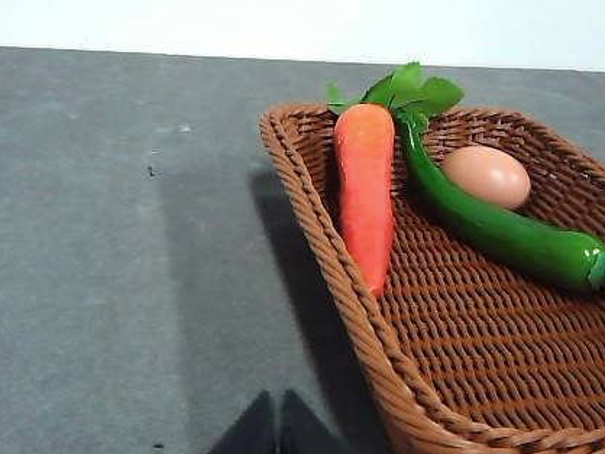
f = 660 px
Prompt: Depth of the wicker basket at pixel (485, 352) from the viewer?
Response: Approx. 12.7 in

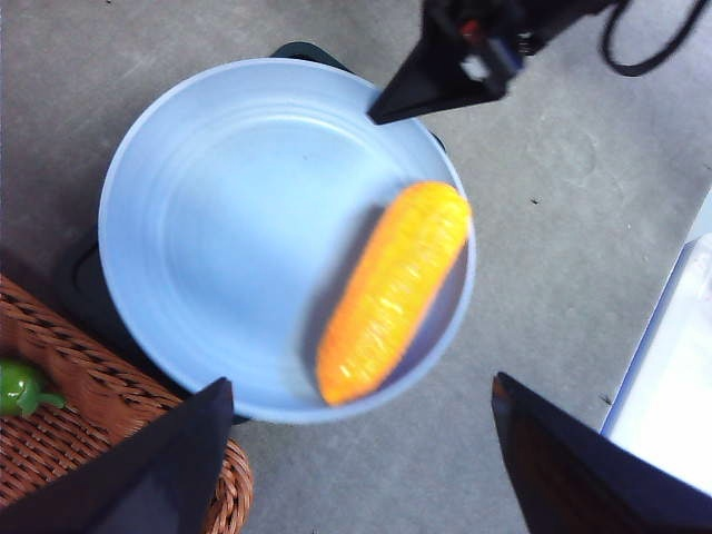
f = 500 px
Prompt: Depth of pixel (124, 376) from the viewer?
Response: Approx. 10.6 in

